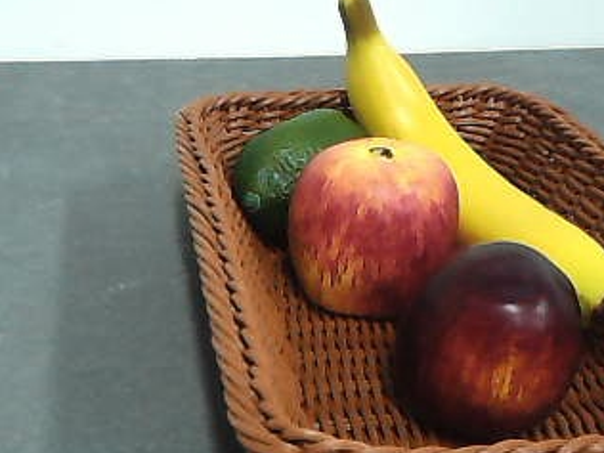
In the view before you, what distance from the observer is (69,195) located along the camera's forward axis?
1.602 feet

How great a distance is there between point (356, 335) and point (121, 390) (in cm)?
9.9

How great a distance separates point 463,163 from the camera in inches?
16.04

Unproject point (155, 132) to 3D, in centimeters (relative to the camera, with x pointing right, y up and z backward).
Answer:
(-9.8, 6.3, -58.1)

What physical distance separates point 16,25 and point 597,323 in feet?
1.735

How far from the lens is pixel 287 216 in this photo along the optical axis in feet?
1.225

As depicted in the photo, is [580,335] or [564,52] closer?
[580,335]

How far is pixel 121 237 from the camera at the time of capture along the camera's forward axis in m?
0.447

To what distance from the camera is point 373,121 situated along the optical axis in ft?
1.418

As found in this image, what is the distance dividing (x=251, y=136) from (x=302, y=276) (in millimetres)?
117

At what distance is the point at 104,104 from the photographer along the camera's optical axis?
2.055 feet

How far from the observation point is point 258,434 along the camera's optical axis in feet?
0.729

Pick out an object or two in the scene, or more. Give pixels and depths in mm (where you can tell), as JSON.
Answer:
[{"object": "lime", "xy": [287, 161], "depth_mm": 401}, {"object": "apple", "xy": [369, 224], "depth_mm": 338}, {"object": "banana", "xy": [461, 172]}, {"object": "basket", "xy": [258, 343], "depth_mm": 256}]

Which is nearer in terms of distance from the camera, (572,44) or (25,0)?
(25,0)

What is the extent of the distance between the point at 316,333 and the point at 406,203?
66mm

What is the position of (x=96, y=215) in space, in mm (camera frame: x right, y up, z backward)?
(-112, 7, -468)

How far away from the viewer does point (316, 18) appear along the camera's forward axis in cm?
74.8

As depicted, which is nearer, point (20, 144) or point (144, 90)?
point (20, 144)
